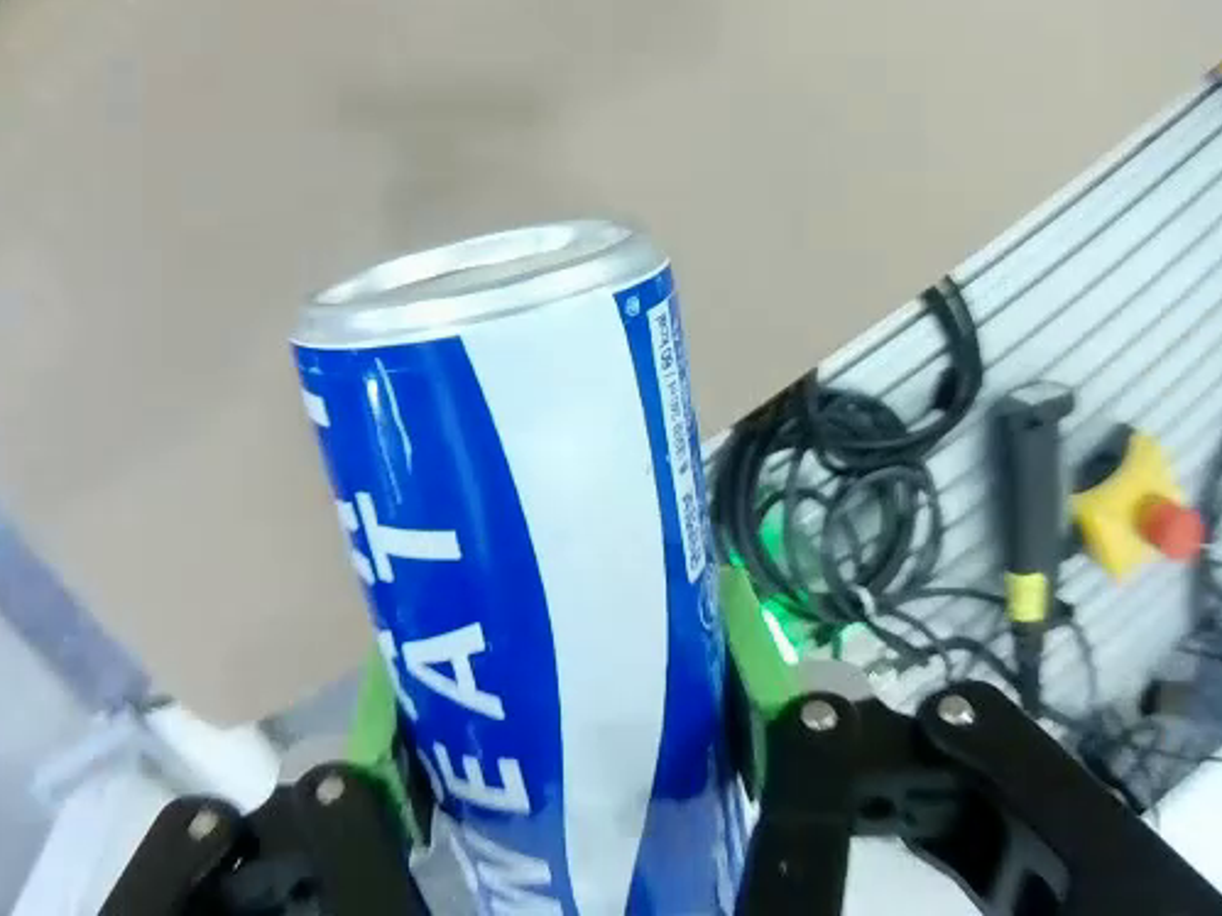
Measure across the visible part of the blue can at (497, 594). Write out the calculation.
Actual span ≈ 4.3 cm
Endpoints: (372, 618), (707, 555)
Span in pixels = √((707 − 372)² + (618 − 555)²) = 341 px
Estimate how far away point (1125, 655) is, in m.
0.608
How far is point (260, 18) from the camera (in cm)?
31.6
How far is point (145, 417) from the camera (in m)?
0.353
